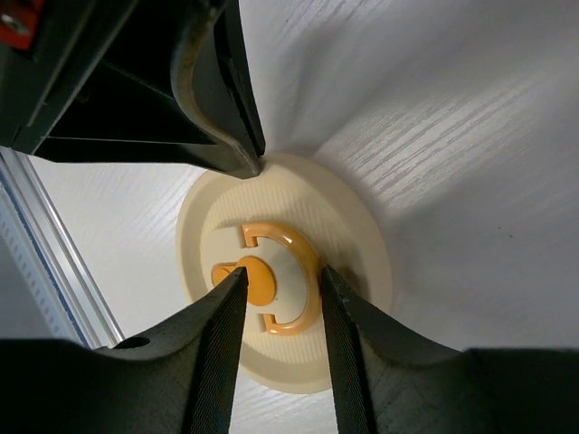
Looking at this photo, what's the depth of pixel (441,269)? approximately 14 centimetres
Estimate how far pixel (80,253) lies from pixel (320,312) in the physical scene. approximately 25 centimetres
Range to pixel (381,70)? approximately 13 centimetres
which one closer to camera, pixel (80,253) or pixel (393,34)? pixel (393,34)
